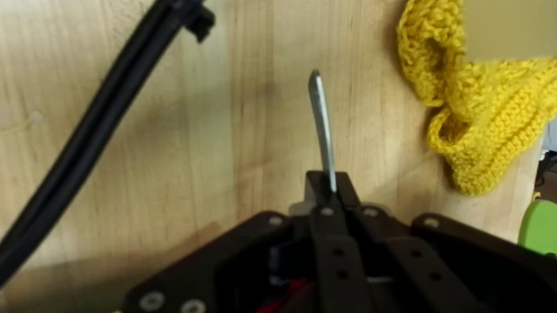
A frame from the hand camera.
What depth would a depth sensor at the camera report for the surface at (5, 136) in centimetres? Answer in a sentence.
From where the picture was taken, the surface at (5, 136) is about 13.2 cm away.
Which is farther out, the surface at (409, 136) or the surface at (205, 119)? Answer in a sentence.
Between the surface at (409, 136) and the surface at (205, 119), the more distant from the lens is the surface at (409, 136).
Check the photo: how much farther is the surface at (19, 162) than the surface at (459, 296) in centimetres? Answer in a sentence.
How much farther the surface at (19, 162) is than the surface at (459, 296) from the camera: 5.5 cm.
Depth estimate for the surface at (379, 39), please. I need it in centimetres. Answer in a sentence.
The distance between the lens and the surface at (379, 39) is 22.7 cm.
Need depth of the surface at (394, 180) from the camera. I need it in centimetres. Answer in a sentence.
The estimated depth of the surface at (394, 180) from the camera is 26.7 cm.
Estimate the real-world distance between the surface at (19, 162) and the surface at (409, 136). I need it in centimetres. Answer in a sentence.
Going straight from the surface at (19, 162) to the surface at (409, 136) covers 23.0 cm.
